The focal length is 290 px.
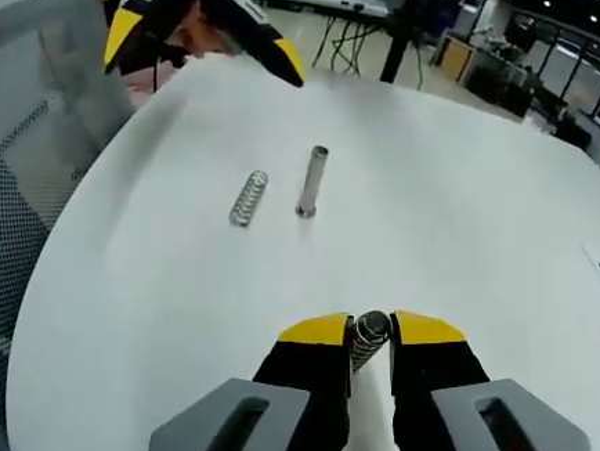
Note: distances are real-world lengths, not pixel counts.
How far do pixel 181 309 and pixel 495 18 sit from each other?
6.692 metres

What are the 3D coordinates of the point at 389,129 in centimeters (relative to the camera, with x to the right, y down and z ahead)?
(12.1, -13.2, 37.4)

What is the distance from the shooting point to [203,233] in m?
0.201

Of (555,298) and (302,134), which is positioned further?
(302,134)

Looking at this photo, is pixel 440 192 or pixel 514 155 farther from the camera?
pixel 514 155

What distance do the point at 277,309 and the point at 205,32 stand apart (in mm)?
229

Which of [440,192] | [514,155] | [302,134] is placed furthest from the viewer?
[514,155]

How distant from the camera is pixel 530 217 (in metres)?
0.282

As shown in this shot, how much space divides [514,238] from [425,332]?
0.246 m

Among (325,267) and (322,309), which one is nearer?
(322,309)

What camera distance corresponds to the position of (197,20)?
0.647ft

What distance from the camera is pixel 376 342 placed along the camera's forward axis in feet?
0.380

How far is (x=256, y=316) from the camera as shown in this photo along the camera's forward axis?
0.543 feet

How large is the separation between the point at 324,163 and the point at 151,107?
0.840 ft

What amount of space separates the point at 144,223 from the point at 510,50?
5.958 meters

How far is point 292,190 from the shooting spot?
248 millimetres

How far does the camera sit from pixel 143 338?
0.140 meters

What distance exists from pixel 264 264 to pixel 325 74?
1.470 feet

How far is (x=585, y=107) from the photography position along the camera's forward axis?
9.638ft

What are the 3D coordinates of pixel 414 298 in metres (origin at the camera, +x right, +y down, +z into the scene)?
(0.076, 0.052, 0.188)

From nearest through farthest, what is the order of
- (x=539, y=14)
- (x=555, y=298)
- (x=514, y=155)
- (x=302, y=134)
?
(x=555, y=298) → (x=302, y=134) → (x=514, y=155) → (x=539, y=14)

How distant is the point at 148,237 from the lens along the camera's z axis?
0.616ft

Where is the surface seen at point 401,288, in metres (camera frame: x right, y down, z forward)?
(0.069, 0.045, 0.193)
